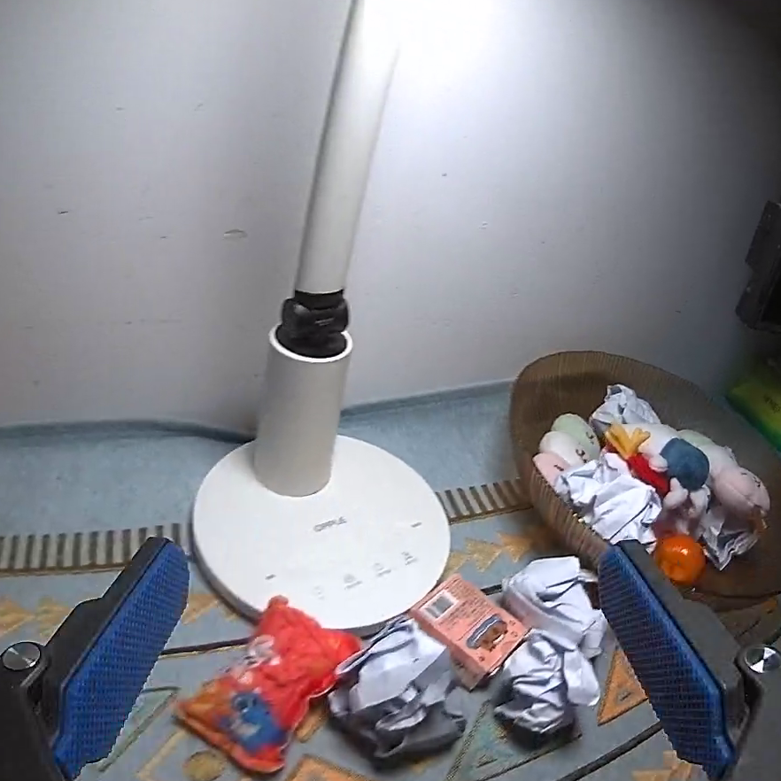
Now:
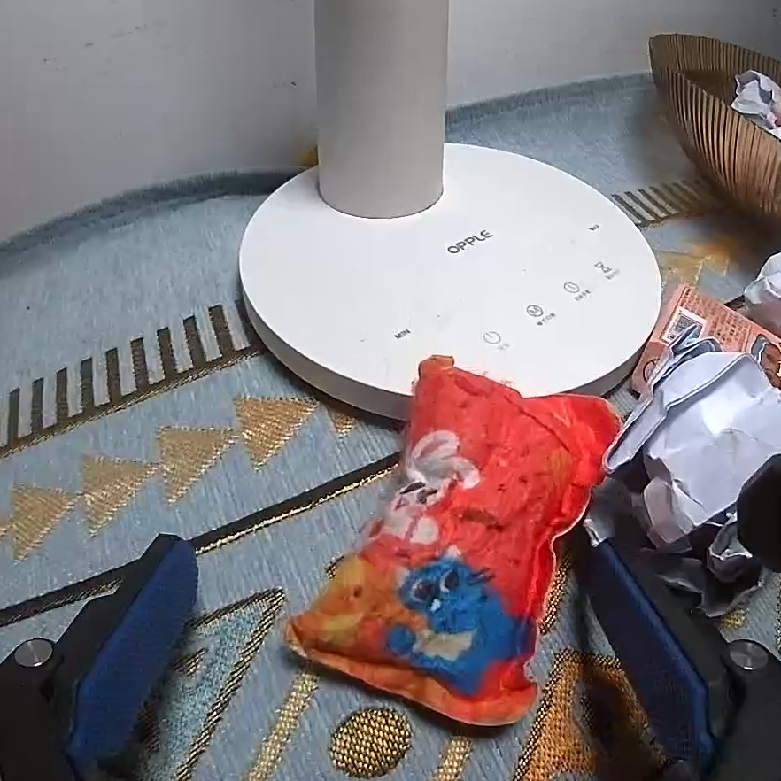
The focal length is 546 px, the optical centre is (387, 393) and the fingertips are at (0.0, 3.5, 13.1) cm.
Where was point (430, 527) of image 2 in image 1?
[249, 677]
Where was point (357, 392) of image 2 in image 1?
[239, 602]
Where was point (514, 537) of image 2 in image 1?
[288, 692]
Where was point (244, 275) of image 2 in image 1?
[195, 511]
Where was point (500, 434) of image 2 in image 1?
[295, 644]
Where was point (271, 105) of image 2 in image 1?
[239, 387]
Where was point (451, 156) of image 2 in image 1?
[342, 454]
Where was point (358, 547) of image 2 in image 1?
[218, 677]
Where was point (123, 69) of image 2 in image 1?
[148, 346]
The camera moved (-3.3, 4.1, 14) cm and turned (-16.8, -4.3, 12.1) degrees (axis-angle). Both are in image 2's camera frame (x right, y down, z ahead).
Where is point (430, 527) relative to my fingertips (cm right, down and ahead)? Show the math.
In image 1: (249, 677)
Lens distortion: too large to triangulate
Depth by eye ≈ 11.1 cm
Right of the camera = (x - centre x) × depth / focal length = (430 - 387) × 11.1 / 546 = 0.9 cm
Down from the camera = (y - centre y) × depth / focal length = (527 - 393) × 11.1 / 546 = 2.7 cm
From the fingertips = (right, down, depth) - fingertips = (0.9, 2.7, 11.1) - (0.0, 3.5, 13.1) = (0.9, -0.8, -2.0) cm
Would closing now pinch that exact spot? maybe
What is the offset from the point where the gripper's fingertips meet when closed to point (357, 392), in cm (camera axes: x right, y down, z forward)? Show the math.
In image 1: (239, 602)
Lens distortion: too large to triangulate
Depth by eye ≈ 15.3 cm
Right of the camera = (x - centre x) × depth / focal length = (357 - 387) × 15.3 / 546 = -0.8 cm
Down from the camera = (y - centre y) × depth / focal length = (392 - 393) × 15.3 / 546 = 0.0 cm
From the fingertips = (right, down, depth) - fingertips = (-0.8, 0.0, 15.3) - (0.0, 3.5, 13.1) = (-0.8, -3.5, 2.2) cm
Would closing now pinch that exact spot? no
